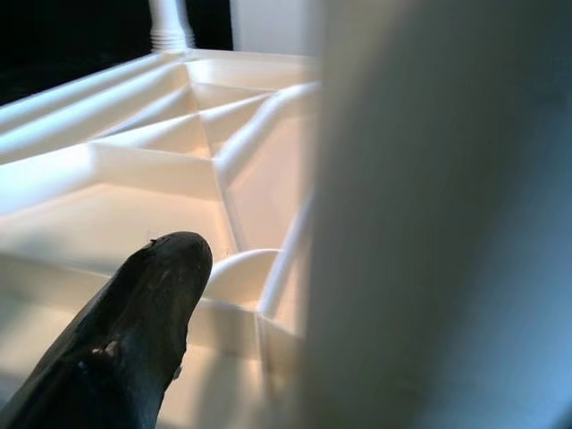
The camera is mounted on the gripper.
The scene depth at pixel <181, 307> is 77 mm.
The estimated depth of pixel <121, 322> from the camera is 59 mm.
The estimated depth of pixel <184, 264> from the camera is 80 mm.
Measured in 3D, the distance from pixel <181, 307> to pixel <63, 93> is 356 mm.
